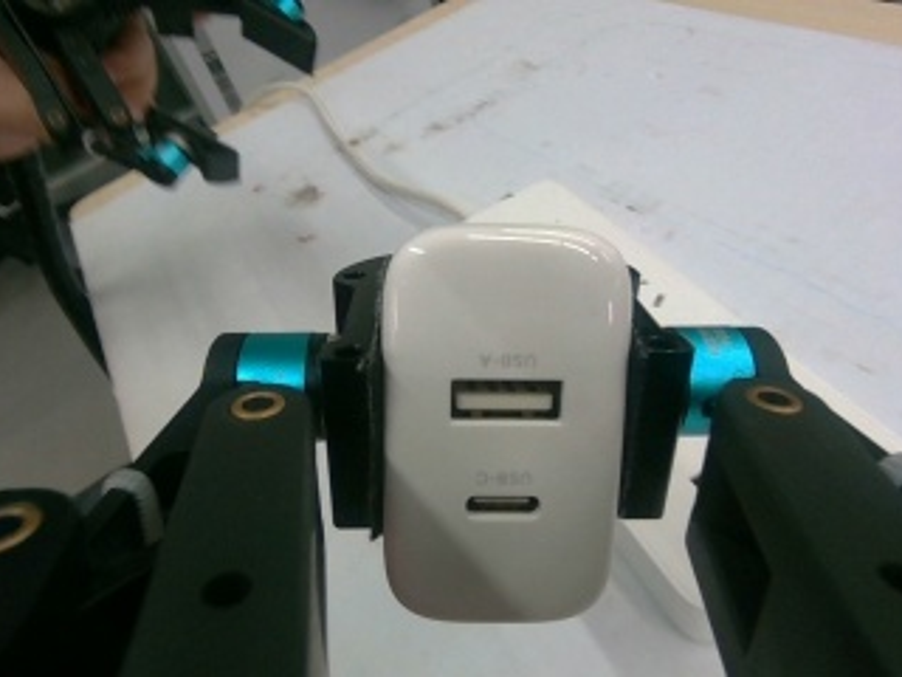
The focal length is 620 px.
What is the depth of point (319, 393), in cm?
8.8
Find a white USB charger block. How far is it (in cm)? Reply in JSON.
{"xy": [503, 435], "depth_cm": 8.8}
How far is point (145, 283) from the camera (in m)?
0.43
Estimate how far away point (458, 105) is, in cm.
48.1
